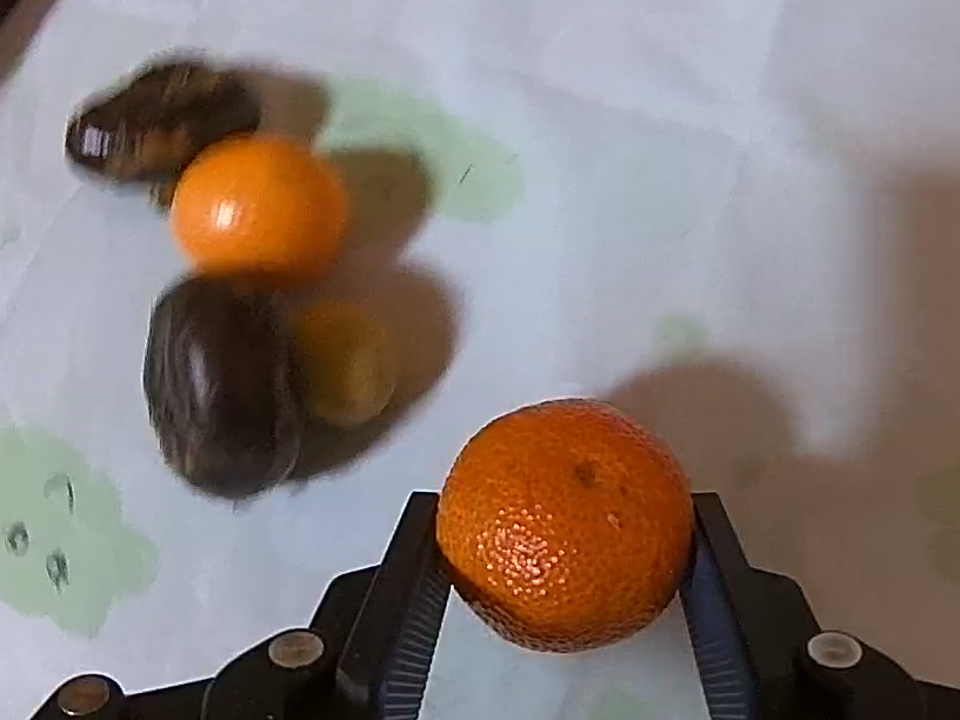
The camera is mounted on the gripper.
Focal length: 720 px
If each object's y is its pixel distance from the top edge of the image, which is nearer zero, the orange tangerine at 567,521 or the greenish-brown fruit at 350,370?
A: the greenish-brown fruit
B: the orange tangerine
A: the greenish-brown fruit
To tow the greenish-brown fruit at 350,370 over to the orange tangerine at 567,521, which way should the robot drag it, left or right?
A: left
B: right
B: right
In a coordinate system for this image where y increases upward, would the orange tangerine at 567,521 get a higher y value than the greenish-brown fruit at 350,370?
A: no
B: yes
A: no
